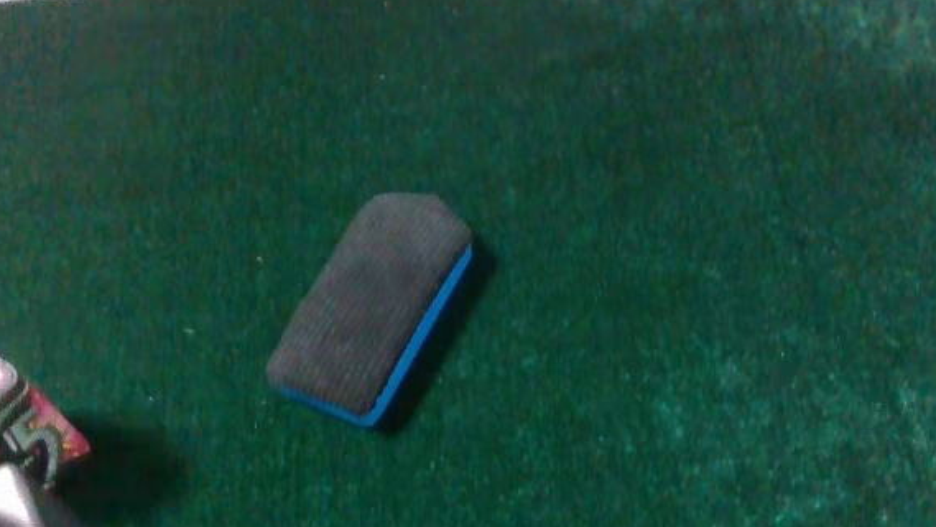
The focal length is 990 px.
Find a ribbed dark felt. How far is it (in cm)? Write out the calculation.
Position in the image: (344, 341)
Edge pixels: (322, 271), (415, 326)
Size in pixels = sqrt((415 - 322)**2 + (326 - 271)**2) = 108 px
True size ~ 5.2 cm
Depth = focal length * true size / size in pixels = 990 * 5.2 / 108 = 47.7 cm
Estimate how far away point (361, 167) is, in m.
0.53
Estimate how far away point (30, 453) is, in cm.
41.9
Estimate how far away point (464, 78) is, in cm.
55.3
